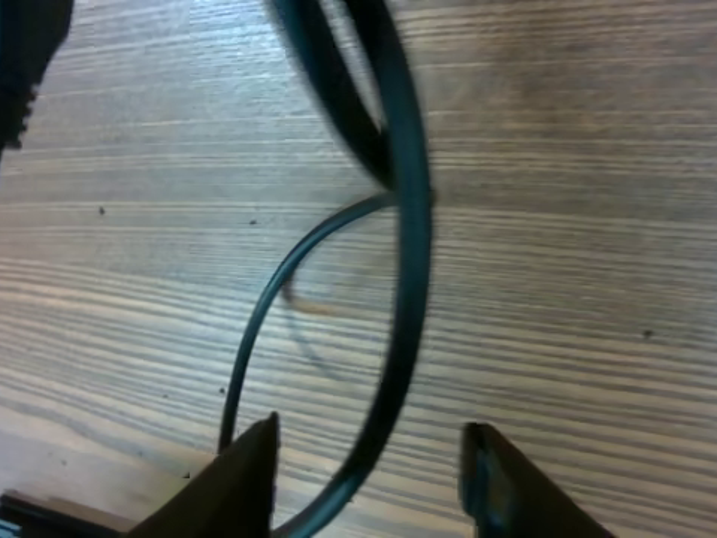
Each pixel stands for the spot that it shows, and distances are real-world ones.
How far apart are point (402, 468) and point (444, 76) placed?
0.18m

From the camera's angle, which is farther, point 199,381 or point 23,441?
point 23,441

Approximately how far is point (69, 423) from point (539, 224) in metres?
0.33

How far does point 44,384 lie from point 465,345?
0.29 m

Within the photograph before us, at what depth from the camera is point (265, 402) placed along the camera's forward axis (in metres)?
0.26

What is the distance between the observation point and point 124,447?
32.3cm

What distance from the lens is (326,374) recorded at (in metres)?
0.23

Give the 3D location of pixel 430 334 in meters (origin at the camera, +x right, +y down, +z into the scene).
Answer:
(0.030, 0.027, 0.200)

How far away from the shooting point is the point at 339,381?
0.23 meters

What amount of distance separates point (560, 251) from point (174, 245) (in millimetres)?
170

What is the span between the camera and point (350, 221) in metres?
0.19

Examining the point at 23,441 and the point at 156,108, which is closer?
the point at 156,108

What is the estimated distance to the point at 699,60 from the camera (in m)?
0.13

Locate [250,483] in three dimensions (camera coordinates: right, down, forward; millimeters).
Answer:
(-17, 33, 75)

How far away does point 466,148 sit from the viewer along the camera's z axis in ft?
0.54

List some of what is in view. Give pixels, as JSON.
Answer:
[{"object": "cables", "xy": [411, 284]}]

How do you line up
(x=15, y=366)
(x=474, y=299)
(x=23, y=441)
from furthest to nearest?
(x=23, y=441) → (x=15, y=366) → (x=474, y=299)

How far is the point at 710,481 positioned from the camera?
7.18 inches
